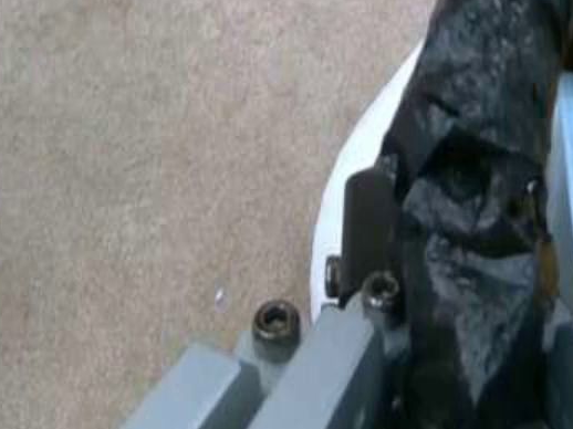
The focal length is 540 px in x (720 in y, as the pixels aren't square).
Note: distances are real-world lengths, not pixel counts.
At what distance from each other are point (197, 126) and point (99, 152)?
0.273ft

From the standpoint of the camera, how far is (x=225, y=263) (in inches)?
18.71

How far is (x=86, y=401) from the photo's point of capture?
16.73 inches

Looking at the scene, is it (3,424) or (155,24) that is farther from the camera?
(155,24)

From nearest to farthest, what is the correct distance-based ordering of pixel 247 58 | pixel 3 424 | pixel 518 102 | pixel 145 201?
pixel 518 102 → pixel 3 424 → pixel 145 201 → pixel 247 58

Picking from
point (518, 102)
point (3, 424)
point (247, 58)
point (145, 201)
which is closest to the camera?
point (518, 102)

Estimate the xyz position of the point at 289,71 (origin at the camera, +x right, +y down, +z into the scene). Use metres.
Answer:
(0.004, -0.110, 0.551)

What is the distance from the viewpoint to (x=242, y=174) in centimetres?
50.5

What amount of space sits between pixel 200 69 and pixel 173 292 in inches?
6.58

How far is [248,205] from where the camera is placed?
0.50 metres

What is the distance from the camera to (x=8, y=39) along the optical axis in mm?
504

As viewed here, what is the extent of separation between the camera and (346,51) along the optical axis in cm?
57.5

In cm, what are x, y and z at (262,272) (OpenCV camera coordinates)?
(-1.8, 3.6, 47.9)

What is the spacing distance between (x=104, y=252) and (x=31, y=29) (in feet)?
0.57

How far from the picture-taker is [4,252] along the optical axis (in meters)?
0.45

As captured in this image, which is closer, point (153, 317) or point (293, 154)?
point (153, 317)

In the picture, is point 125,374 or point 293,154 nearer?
point 125,374

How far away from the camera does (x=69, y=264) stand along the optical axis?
1.487 ft

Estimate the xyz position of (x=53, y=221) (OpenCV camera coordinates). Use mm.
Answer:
(-180, 3, 462)

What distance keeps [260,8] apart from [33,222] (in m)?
0.26

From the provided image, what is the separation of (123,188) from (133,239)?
3.6cm

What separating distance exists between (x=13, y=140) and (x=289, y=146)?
22.7 cm

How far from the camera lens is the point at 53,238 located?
458 millimetres
